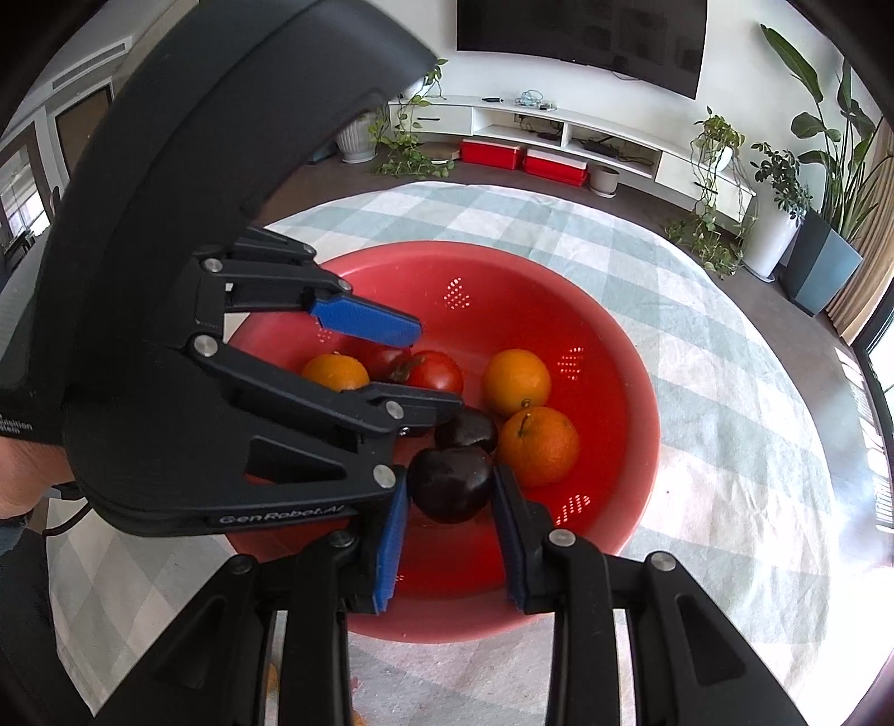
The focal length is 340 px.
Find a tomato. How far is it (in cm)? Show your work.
Pixel: (429, 369)
Opposite edges: (399, 364), (462, 375)
Size in the image = √((462 - 399)² + (375 - 364)²) = 64 px
Real size ≈ 3.2 cm
Distance from the camera = focal length · real size / size in the image = 340 · 3.2 / 64 = 17.0 cm
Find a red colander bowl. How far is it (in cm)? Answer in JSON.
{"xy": [479, 301], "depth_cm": 20.1}
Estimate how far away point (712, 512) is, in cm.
14.4
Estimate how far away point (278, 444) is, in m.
0.070
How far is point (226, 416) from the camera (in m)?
0.063
